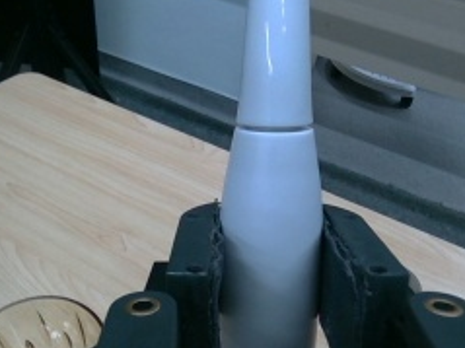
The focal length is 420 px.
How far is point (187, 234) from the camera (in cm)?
8.9
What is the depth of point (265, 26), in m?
0.08
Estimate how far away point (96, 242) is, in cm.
39.6
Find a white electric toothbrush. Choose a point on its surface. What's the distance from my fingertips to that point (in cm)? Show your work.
Where the fingertips would meet: at (264, 236), depth ≈ 11.2 cm
White electric toothbrush: at (273, 207), depth ≈ 8.8 cm
Ahead = object depth - fingertip depth = 8.8 - 11.2 = -2.4 cm
Right of the fingertips ≈ 0.0 cm
Down from the fingertips ≈ -0.7 cm
Straight-line distance = √(ahead² + right² + down²) = √((-2.4)² + 0.0² + (-0.7)²) = 2.5 cm
